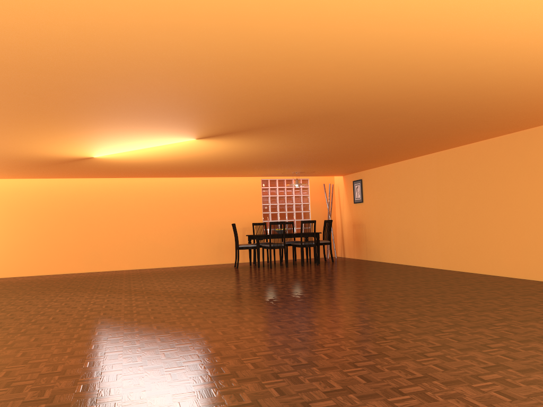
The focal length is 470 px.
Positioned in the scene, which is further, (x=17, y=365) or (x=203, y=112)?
(x=203, y=112)

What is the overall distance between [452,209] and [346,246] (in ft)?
11.4

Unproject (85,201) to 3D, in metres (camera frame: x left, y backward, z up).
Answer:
(3.49, -8.80, 0.04)

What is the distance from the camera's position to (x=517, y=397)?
191 cm

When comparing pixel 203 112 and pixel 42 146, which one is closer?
pixel 203 112

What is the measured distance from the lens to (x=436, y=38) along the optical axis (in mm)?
2555

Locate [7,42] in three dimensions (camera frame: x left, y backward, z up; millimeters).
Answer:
(1333, -2377, 813)

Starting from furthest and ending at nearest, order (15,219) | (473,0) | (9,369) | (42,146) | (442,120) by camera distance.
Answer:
(15,219) > (42,146) > (442,120) > (9,369) > (473,0)

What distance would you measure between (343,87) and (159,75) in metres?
1.30

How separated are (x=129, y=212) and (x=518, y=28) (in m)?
7.77

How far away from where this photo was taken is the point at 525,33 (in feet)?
8.28

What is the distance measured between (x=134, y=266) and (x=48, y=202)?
194cm

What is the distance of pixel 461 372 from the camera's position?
224 centimetres

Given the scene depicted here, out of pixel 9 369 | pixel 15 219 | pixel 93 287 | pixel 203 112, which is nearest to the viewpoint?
pixel 9 369

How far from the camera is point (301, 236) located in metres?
8.29

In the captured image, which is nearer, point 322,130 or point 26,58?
point 26,58

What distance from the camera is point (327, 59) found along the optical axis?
280 centimetres

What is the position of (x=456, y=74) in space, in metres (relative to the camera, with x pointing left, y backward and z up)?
(-1.26, -3.21, 0.88)

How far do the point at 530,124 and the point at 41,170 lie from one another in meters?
6.63

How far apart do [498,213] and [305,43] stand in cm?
429

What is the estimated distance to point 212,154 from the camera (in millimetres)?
6270

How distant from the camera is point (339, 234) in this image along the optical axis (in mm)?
10155

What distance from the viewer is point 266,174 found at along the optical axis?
29.6 ft
